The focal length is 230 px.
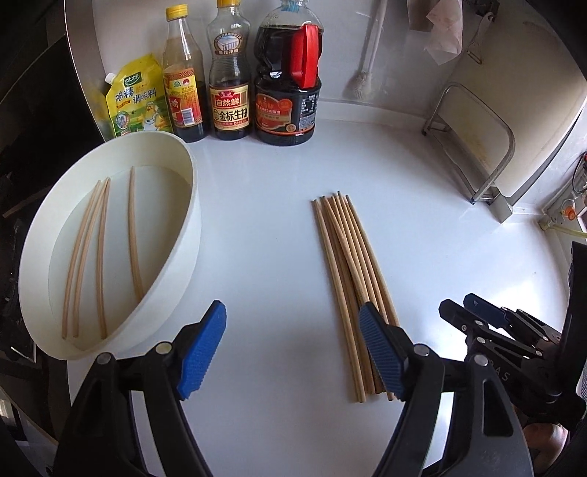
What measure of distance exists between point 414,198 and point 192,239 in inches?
12.29

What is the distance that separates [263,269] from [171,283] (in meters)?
0.103

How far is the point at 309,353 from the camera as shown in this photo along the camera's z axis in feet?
0.645

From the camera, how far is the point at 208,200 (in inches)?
10.79

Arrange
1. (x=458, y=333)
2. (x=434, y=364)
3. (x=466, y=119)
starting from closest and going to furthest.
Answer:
1. (x=434, y=364)
2. (x=458, y=333)
3. (x=466, y=119)

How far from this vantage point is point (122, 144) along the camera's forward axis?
0.753ft

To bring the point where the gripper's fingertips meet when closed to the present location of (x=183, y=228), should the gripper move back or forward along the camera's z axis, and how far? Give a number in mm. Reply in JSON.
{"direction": "forward", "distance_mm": 26}

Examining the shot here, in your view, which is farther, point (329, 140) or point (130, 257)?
point (329, 140)

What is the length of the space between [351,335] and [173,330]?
0.585ft

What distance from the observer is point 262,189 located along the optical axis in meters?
0.289

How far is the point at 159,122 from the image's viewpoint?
0.308 m

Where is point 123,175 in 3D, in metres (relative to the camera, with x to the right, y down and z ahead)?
(-0.256, -0.106, 0.256)

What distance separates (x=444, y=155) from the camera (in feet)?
1.285

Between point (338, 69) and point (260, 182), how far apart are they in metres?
0.268

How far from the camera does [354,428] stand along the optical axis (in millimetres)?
159

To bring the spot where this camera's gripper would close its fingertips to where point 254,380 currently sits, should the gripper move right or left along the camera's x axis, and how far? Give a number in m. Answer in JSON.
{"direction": "left", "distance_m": 0.036}

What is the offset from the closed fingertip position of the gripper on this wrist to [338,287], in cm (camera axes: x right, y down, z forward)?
(4.8, 0.9, 9.7)

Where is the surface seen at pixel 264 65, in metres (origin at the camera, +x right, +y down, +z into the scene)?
(-0.038, -0.245, 0.232)

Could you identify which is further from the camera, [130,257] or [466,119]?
[466,119]

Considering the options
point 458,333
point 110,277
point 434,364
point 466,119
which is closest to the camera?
point 434,364

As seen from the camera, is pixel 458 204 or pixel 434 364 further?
pixel 458 204

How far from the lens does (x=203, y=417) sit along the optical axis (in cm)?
15.4

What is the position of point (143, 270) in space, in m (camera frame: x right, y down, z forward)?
(-0.155, 0.027, 0.196)

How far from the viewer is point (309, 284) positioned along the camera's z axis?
0.231 metres

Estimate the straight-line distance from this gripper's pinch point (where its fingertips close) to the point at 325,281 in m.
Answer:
0.109

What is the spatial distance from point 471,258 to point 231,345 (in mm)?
351

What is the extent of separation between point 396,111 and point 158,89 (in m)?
0.469
